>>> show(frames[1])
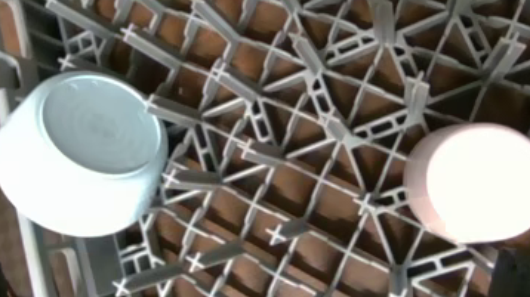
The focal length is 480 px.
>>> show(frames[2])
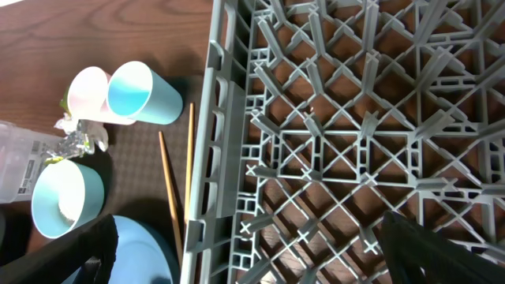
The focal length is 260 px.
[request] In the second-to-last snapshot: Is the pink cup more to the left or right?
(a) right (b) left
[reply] (a)
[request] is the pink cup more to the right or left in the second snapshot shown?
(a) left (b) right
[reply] (a)
